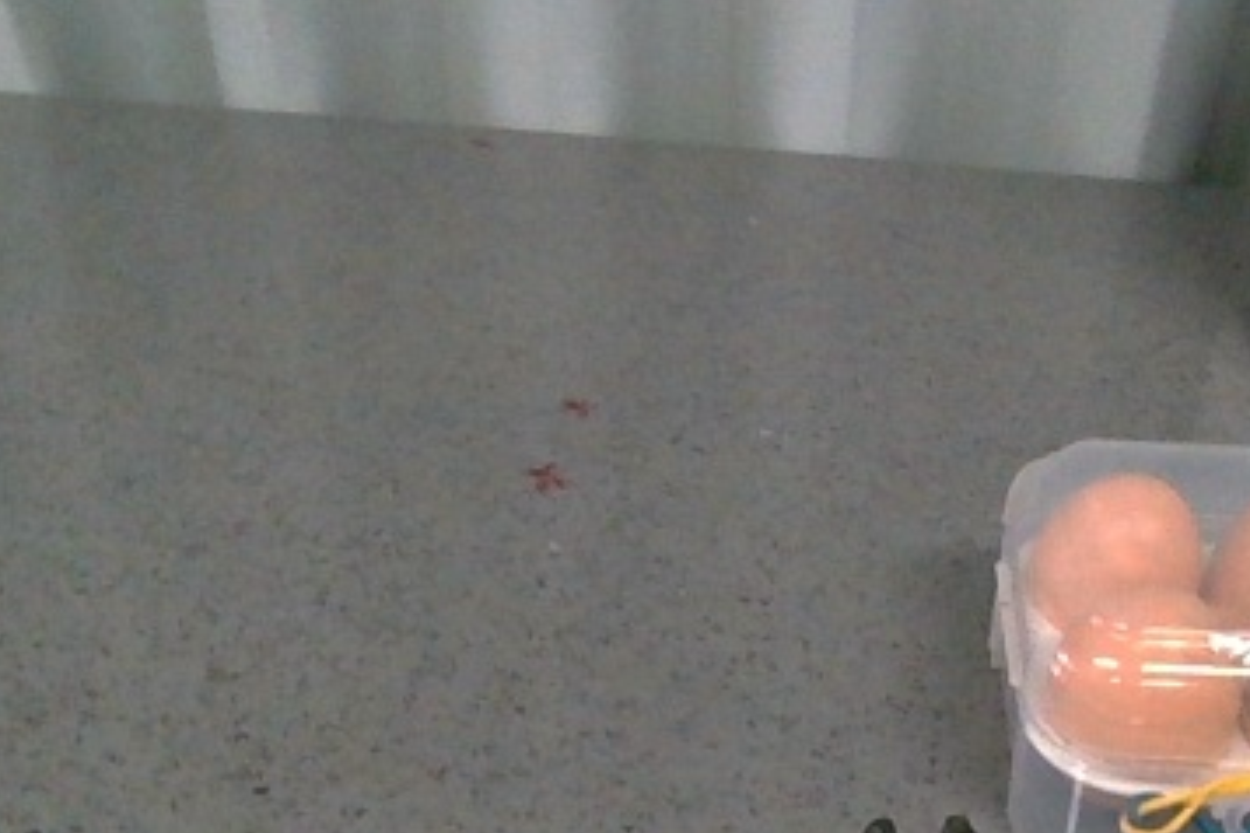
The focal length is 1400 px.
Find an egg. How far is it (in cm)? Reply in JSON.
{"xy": [1118, 537], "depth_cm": 33.1}
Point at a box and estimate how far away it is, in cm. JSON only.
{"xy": [1230, 624], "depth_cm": 30.9}
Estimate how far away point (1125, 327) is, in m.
0.570
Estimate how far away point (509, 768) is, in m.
0.335
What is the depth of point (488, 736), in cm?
34.4
